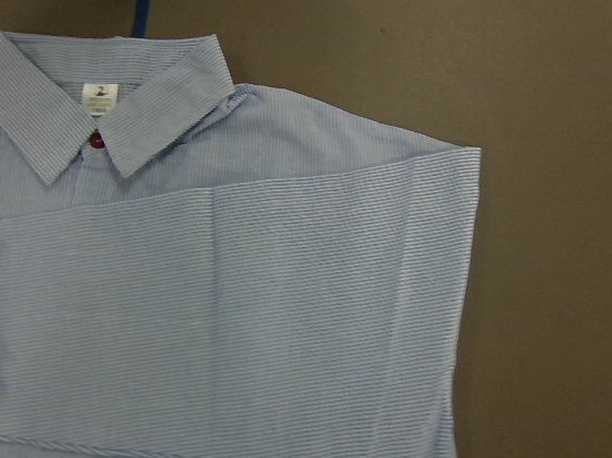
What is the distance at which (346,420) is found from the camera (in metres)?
0.334

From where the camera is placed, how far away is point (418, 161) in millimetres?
364

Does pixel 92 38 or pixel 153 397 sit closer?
pixel 153 397

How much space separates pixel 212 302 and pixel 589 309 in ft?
0.846

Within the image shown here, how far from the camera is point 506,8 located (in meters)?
0.385

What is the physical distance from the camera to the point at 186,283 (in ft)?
1.147

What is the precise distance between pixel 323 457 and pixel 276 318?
0.305 ft

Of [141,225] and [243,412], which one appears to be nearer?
[243,412]

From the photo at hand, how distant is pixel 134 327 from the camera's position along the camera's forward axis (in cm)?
34.4

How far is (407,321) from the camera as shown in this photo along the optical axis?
345 mm

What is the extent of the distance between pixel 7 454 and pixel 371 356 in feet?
0.793

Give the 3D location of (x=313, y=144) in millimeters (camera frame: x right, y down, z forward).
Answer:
(6, -61, 367)

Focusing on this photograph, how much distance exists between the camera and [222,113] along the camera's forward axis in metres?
0.367

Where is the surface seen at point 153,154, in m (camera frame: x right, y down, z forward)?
(-0.107, -0.053, 0.357)

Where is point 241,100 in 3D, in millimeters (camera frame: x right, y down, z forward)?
(-47, -95, 370)

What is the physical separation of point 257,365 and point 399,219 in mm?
139

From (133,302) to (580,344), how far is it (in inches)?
12.00

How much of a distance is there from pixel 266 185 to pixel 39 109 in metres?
0.173

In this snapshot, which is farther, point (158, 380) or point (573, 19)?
point (573, 19)

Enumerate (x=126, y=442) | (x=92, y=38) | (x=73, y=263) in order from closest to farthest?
(x=126, y=442)
(x=73, y=263)
(x=92, y=38)

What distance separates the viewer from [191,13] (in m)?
0.385

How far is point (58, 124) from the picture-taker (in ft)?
1.196

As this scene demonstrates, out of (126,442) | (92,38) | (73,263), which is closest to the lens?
(126,442)
